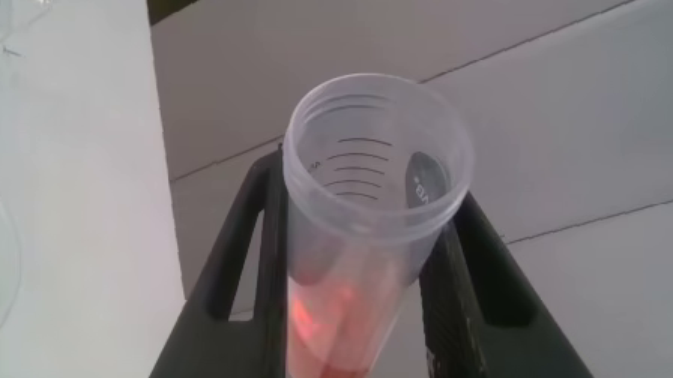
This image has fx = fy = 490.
In this photo, does the spot at pixel (245, 54) lie less than 33 inches from the point the shot was taken from?
Answer:
No
So how far away from us is the spot at pixel (556, 156) in this picture in inches?
Answer:
39.9
Which one is farther, camera-wise: the spot at pixel (476, 80) or the spot at pixel (23, 12)?
Answer:
spot at pixel (476, 80)
The spot at pixel (440, 14) is how far from the camera in inches?
Answer:
42.7
